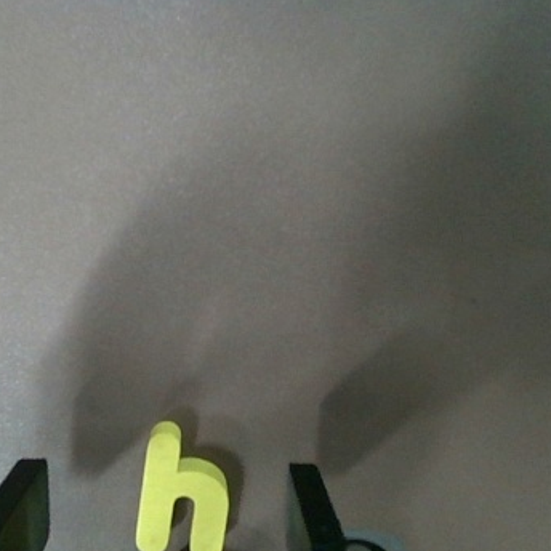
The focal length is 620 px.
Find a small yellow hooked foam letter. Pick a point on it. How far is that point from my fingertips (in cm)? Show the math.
Where the fingertips would meet: at (166, 509), depth ≈ 16.4 cm
Small yellow hooked foam letter: at (173, 476), depth ≈ 16.0 cm
Forward = object depth - fingertip depth = 16.0 - 16.4 = -0.4 cm
Right of the fingertips ≈ 0.2 cm
Down from the fingertips ≈ -1.0 cm
Straight-line distance = √(forward² + right² + down²) = √((-0.4)² + 0.2² + (-1.0)²) = 1.1 cm
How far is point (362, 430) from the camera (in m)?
0.17
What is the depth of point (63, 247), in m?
0.16
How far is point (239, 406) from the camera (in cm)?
16.6
